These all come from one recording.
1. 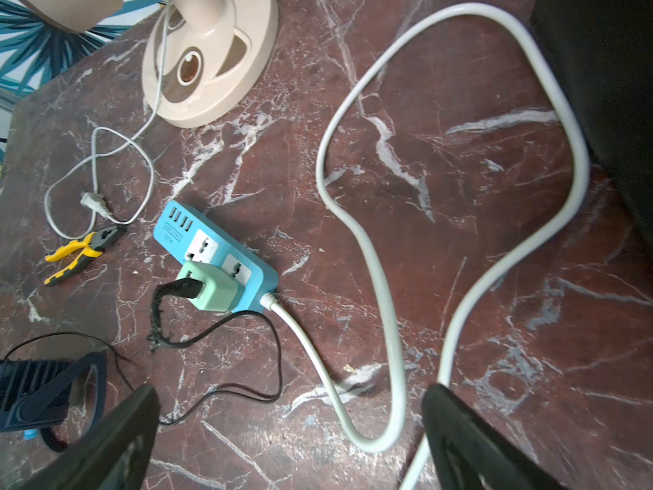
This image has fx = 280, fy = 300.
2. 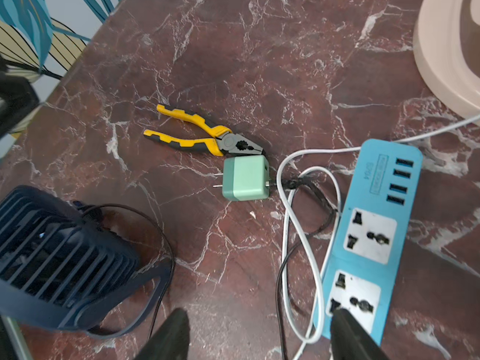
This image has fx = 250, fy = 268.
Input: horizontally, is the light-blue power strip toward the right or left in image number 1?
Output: left
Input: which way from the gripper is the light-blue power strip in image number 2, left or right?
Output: right
